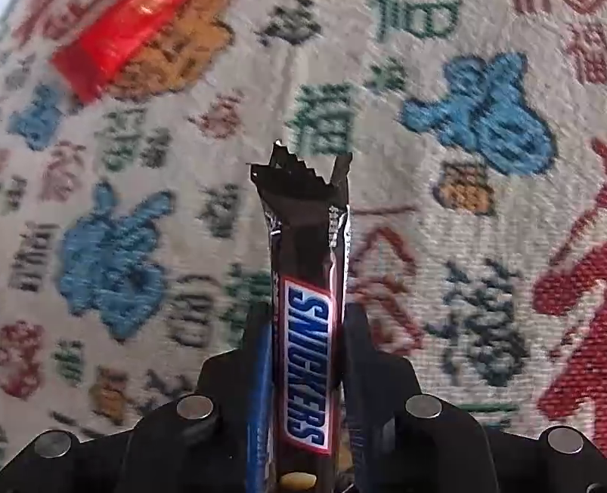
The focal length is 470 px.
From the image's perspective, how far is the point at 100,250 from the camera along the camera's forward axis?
8.41 inches

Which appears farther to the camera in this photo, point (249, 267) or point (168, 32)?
point (168, 32)

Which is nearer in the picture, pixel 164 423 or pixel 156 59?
pixel 164 423

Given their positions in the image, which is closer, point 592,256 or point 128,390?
point 592,256

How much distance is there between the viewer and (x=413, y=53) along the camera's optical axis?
189 mm

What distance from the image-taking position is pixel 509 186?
0.161m

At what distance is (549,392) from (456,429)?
85 millimetres

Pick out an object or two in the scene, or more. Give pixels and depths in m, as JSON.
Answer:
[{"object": "red packet", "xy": [148, 7], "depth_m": 0.236}, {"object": "patterned tablecloth", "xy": [570, 15], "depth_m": 0.170}]

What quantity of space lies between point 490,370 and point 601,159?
0.297 ft

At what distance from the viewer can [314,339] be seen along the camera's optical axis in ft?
0.350

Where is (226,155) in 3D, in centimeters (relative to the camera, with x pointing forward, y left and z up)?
(20.5, 3.5, 4.0)

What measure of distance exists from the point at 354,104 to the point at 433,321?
0.318 ft

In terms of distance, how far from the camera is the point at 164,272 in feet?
0.647

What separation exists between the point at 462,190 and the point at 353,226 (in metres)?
0.044

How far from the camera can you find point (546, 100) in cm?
16.5

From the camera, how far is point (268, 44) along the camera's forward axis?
21.8 cm

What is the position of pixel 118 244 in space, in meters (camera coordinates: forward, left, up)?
(0.210, 0.088, -0.001)

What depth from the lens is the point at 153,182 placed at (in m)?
0.215
